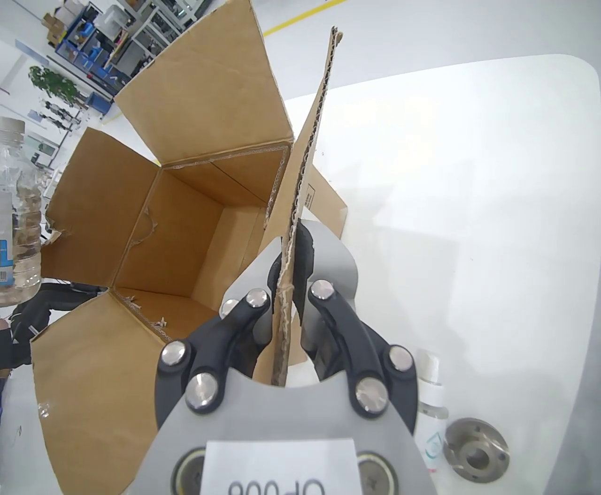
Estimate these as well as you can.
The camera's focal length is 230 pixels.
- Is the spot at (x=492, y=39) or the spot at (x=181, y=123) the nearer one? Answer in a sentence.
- The spot at (x=181, y=123) is closer.
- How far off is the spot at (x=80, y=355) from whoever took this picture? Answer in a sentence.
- It's about 23.7 centimetres away.
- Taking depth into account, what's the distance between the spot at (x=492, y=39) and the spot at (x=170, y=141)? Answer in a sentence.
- It's about 155.8 centimetres.
